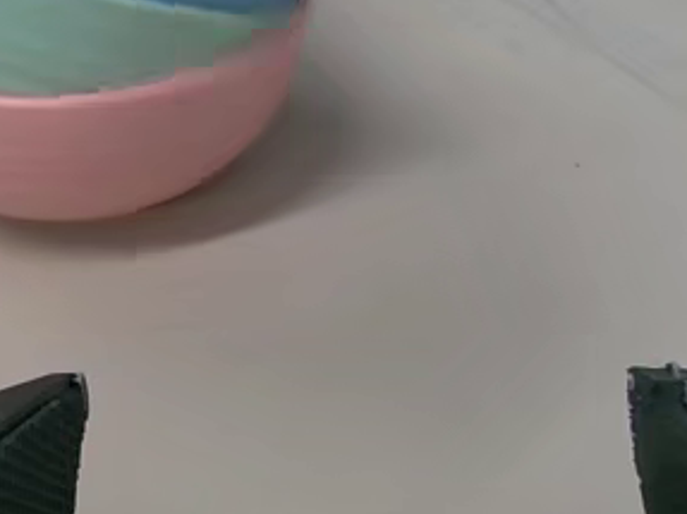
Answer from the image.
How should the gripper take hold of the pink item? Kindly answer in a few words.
Gently, by its rim.
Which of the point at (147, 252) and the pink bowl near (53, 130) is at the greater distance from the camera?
Looks like the point at (147, 252).
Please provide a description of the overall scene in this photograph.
The photograph shows a pale, mostly bare surface with rounded, bowl-like items in pink, green and blue nested together at the upper left. They cast a soft shadow on the surface. The dark fingers of a gripper are visible at the lower left and lower right edges.
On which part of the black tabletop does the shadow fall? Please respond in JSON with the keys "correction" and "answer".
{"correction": "The surface is not black; it is a pale, greyish white.", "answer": "The shadow falls on the upper left part of the surface, beneath and to the right of the pink item."}
